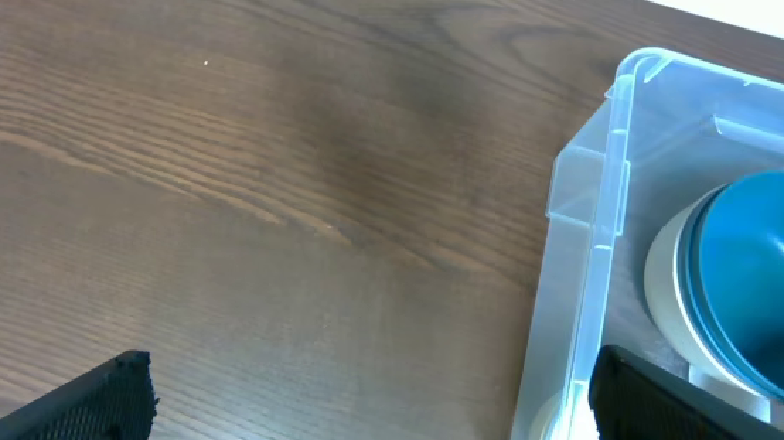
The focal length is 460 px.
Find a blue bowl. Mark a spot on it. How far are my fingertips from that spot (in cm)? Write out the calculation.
Where the fingertips would meet: pixel (357, 373), depth: about 9.5 cm
Blue bowl: pixel (747, 270), depth: about 38.0 cm
Forward = object depth - fingertip depth = 38.0 - 9.5 = 28.5 cm
Right of the fingertips: about 32.3 cm
Down from the fingertips: about 1.7 cm
Distance = sqrt(forward^2 + right^2 + down^2) = sqrt(28.5^2 + 32.3^2 + 1.7^2) = 43.1 cm
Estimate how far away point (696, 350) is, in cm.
32.6
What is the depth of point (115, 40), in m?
0.434
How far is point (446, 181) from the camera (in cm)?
42.2
